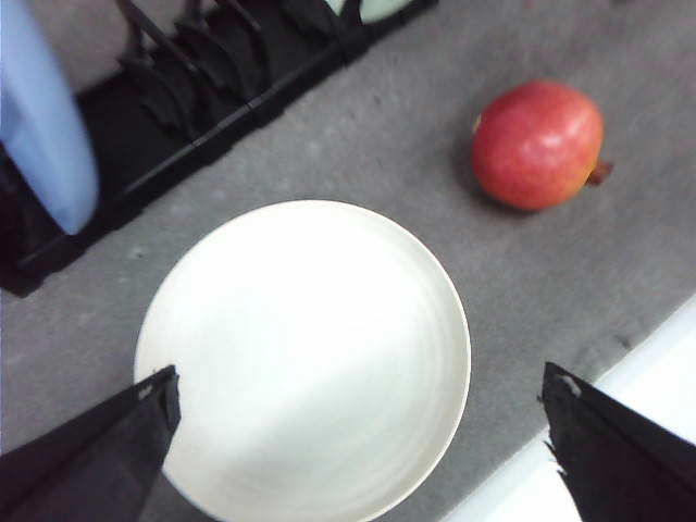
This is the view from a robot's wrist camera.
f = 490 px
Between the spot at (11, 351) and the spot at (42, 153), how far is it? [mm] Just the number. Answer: 168
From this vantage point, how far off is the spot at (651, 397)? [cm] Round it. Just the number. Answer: 31
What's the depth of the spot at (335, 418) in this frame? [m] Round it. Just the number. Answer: 0.31
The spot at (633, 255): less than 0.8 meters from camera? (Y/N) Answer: Y
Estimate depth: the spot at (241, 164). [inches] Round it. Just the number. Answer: 15
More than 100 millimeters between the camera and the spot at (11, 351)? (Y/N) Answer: Y
